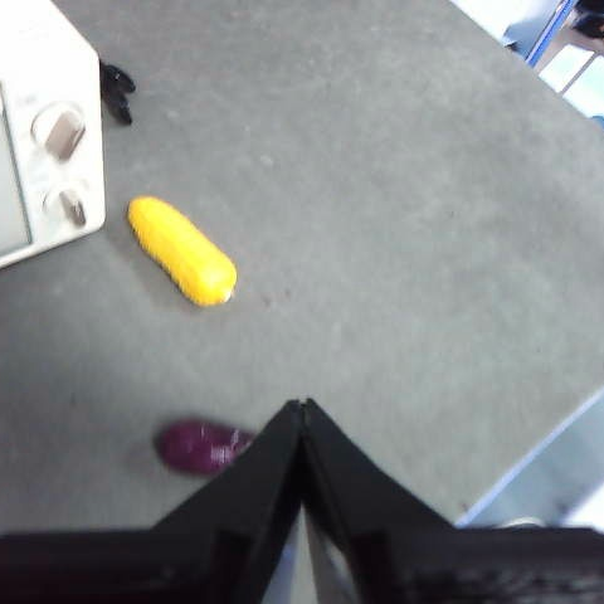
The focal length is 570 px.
The fingertips would draw level with the yellow corn cob after a forward move of 36.7 cm.
With respect to the fingers, the yellow corn cob is located on the left.
